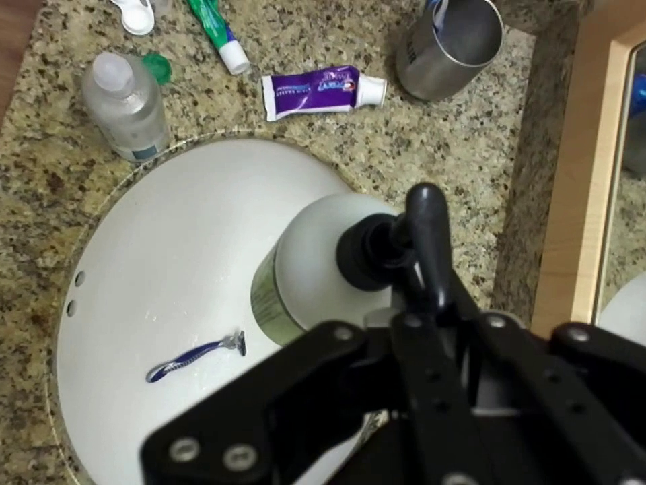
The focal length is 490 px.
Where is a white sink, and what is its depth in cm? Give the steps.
Position in the image: (177, 228)
Opposite edges: (62, 411), (313, 158)
Size in the image = √((313 - 62)² + (411 - 158)²) = 356 px
True size ≈ 35.8 cm
Distance = focal length × true size / size in the image = 490 × 35.8 / 356 = 49.3 cm
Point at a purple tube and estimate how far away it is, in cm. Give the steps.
Position in the image: (319, 91)
Opposite edges: (263, 99), (387, 83)
Size in the image = √((387 - 263)² + (99 - 83)²) = 125 px
True size ≈ 13.4 cm
Distance = focal length × true size / size in the image = 490 × 13.4 / 125 = 52.5 cm
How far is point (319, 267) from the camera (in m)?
0.189
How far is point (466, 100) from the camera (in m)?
0.604
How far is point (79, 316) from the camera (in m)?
0.480
